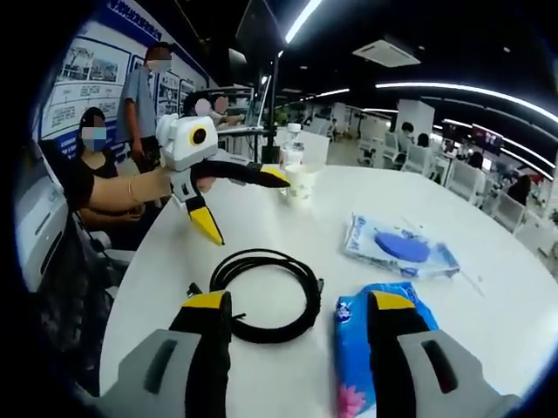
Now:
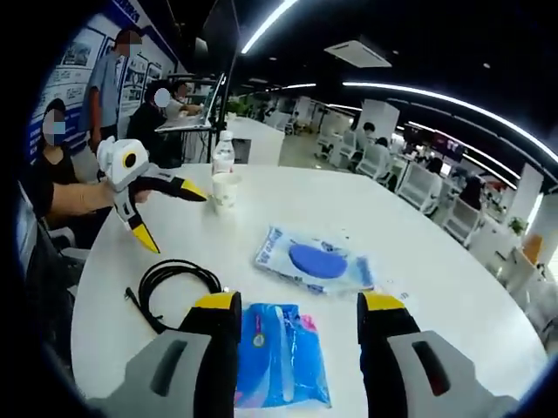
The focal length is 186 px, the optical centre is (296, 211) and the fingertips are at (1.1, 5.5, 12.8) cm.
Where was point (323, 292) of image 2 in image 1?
[416, 275]
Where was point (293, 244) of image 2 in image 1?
[376, 232]
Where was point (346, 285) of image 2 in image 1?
[435, 268]
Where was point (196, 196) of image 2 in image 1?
[278, 180]
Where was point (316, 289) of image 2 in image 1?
[410, 273]
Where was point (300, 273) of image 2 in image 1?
[392, 258]
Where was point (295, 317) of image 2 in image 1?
[414, 293]
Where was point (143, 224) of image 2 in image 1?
[207, 208]
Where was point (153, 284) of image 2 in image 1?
[227, 277]
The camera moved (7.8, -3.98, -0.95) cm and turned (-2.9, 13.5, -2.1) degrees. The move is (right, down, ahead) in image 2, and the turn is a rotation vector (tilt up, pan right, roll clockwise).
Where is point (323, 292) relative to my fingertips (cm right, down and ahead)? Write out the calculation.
Same point in image 1: (416, 275)
Lens distortion: too large to triangulate
Estimated depth ≈ 28.0 cm
Right of the camera ≈ 4.5 cm
Down from the camera ≈ 13.1 cm
Offset = (right, down, depth) - fingertips = (4.5, 13.1, 28.0) - (1.1, 5.5, 12.8) = (3.4, 7.6, 15.2) cm
If I closed now, would that point be between the fingertips? no
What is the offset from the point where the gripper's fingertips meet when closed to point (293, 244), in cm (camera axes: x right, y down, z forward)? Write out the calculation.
Same point in image 1: (376, 232)
Lens distortion: too large to triangulate
Estimated depth ≈ 36.8 cm
Right of the camera = (x - centre x) * depth / focal length = (293 - 296) * 36.8 / 186 = -0.6 cm
Down from the camera = (y - centre y) * depth / focal length = (244 - 211) * 36.8 / 186 = 6.5 cm
Offset = (right, down, depth) - fingertips = (-0.6, 6.5, 36.8) - (1.1, 5.5, 12.8) = (-1.7, 1.0, 24.0) cm
If I closed now, would that point be between the fingertips? no
